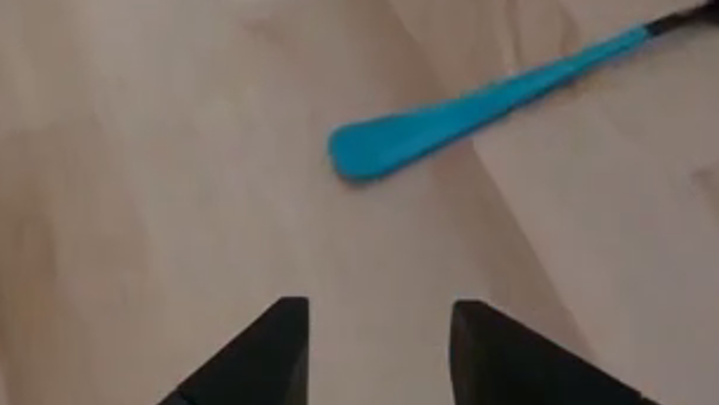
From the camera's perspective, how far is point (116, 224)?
0.211 metres

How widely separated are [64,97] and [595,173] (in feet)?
0.528

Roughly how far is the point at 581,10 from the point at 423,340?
0.116 m

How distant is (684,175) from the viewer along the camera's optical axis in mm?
203

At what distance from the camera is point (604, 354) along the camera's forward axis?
7.13 inches

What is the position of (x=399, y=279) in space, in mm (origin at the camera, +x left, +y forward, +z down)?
(-10, 195, 20)

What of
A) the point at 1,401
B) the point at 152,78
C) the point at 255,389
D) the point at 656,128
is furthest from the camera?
the point at 152,78

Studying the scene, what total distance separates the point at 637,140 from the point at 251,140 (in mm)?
107

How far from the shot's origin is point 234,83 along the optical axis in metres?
0.234

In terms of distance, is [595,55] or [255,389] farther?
[595,55]

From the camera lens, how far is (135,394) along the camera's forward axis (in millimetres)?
186

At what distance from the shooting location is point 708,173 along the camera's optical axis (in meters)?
0.203

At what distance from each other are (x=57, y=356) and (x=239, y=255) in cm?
5.3

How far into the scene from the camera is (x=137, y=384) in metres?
0.187

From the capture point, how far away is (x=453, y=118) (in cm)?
21.7

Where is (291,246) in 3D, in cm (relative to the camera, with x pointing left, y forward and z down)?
(1.8, 20.3, 1.2)

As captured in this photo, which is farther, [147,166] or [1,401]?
[147,166]

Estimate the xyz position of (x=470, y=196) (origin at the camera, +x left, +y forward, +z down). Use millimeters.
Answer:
(-29, 206, -1)

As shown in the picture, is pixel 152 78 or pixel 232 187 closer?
pixel 232 187

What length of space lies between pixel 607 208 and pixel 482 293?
0.133 ft

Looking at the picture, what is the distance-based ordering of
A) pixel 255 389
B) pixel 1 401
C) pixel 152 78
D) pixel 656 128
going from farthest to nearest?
1. pixel 152 78
2. pixel 656 128
3. pixel 1 401
4. pixel 255 389

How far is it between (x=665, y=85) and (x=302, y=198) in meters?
0.107

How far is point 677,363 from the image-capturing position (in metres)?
0.178
